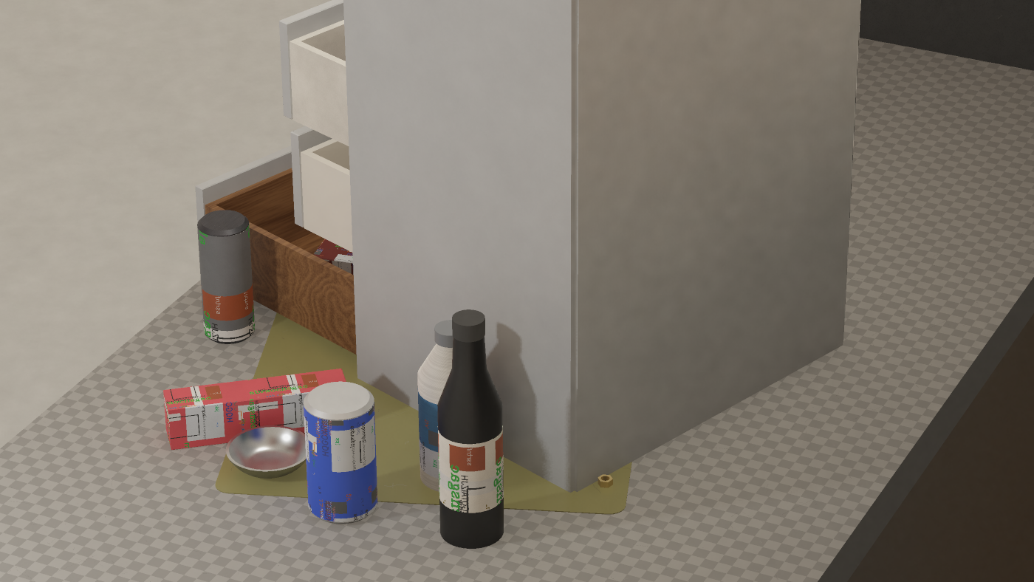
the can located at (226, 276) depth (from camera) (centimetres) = 319
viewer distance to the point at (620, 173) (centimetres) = 286
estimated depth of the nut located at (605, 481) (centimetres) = 298
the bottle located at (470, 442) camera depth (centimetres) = 284
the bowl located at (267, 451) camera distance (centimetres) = 304
